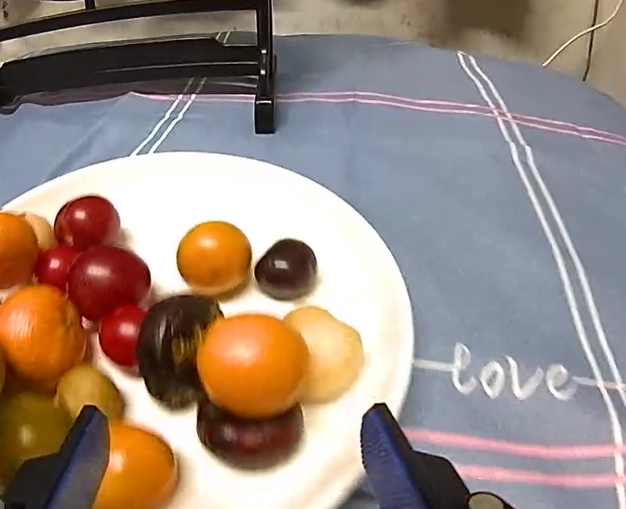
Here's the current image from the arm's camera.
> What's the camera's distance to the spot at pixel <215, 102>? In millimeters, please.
About 441mm
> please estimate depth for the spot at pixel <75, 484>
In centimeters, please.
About 8.0cm
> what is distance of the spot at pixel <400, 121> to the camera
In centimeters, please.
About 39.5cm
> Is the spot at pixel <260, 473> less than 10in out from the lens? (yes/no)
Yes
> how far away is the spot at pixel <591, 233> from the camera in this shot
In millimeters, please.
About 291mm
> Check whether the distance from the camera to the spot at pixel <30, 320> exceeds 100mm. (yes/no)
Yes
